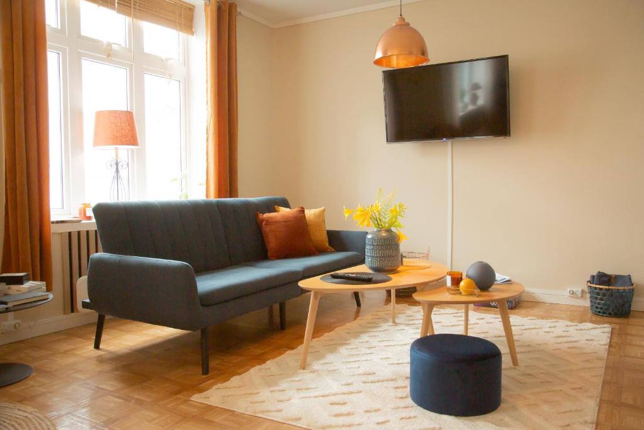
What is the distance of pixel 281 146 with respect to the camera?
19.1 ft

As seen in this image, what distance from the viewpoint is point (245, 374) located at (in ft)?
8.97

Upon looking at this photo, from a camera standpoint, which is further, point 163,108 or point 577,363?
point 163,108

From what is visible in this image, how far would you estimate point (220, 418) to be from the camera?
7.39ft

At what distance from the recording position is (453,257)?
488cm

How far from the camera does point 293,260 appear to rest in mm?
3953

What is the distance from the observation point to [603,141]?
4203 millimetres

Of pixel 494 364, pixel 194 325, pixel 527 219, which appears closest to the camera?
pixel 494 364

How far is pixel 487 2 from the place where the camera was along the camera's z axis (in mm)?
4594

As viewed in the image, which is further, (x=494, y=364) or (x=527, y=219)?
(x=527, y=219)

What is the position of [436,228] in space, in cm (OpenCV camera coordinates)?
(107, 13, 495)

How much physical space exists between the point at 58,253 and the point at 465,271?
3.34 metres

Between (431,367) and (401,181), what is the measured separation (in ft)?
10.0

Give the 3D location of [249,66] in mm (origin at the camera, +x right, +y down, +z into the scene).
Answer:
(-752, -1537, 5445)

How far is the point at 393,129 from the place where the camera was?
4941 millimetres

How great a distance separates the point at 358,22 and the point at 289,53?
0.87 metres

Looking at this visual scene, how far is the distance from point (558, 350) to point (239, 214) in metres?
2.43

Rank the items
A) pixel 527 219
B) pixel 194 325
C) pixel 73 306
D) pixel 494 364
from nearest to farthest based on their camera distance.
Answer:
pixel 494 364
pixel 194 325
pixel 73 306
pixel 527 219

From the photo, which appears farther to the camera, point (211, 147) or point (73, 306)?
point (211, 147)

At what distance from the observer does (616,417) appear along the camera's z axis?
7.29 ft

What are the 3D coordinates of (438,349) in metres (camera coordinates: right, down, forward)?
(0.50, 0.58, 2.28)

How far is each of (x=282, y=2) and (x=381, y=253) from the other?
10.3 ft

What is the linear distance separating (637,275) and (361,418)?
301 centimetres
